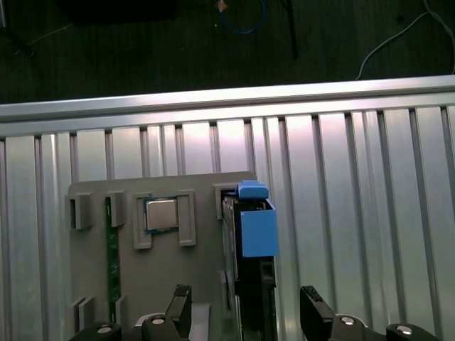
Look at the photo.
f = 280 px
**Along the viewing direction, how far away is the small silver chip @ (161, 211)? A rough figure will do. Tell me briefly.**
Close to 12in.

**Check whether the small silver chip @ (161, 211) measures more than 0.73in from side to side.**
Yep

